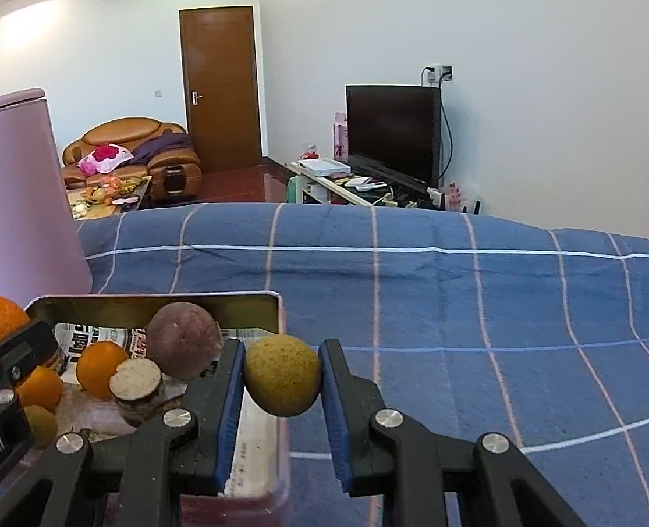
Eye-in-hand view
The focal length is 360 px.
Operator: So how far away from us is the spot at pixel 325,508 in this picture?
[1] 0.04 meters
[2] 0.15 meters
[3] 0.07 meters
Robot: 2
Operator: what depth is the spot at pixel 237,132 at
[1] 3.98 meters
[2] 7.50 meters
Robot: 1
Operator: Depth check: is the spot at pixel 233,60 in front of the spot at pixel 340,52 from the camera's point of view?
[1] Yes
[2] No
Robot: 2
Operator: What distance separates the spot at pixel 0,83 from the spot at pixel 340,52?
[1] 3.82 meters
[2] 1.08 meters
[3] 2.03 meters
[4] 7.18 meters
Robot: 1
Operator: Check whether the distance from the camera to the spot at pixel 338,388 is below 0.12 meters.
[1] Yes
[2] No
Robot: 1
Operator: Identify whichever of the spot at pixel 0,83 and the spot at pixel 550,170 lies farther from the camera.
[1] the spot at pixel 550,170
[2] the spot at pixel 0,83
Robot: 2
